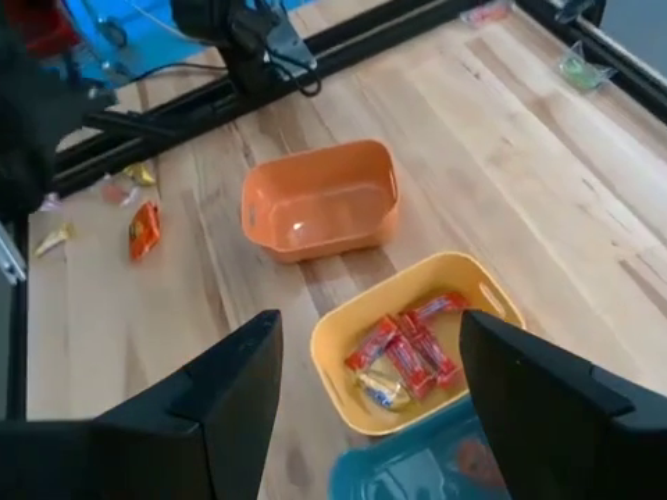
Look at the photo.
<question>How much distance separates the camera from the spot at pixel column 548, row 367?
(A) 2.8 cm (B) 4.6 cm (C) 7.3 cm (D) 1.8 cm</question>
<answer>C</answer>
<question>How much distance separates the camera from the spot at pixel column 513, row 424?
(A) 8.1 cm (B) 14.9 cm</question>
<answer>A</answer>
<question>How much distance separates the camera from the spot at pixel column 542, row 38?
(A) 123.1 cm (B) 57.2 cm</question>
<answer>B</answer>
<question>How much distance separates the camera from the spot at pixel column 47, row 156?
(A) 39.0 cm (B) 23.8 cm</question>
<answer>A</answer>
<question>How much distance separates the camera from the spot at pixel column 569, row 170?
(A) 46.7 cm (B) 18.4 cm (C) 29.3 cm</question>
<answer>A</answer>
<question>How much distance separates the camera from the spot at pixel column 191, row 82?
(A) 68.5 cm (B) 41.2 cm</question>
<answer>A</answer>
